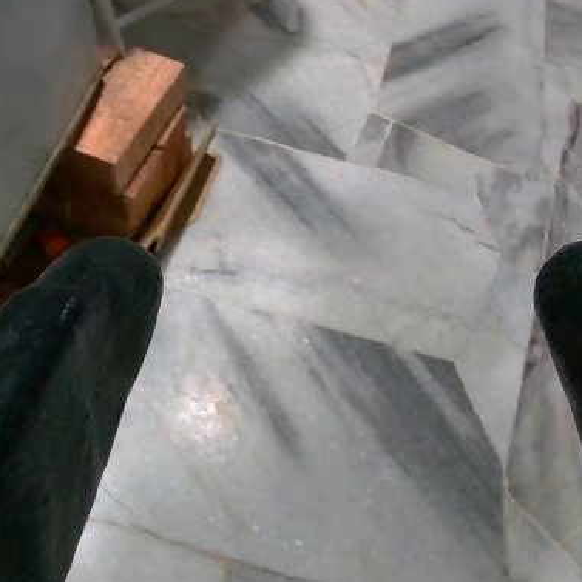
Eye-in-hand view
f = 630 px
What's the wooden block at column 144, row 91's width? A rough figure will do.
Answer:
Looks like 9cm.
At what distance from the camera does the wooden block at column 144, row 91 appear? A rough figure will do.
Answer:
85cm.
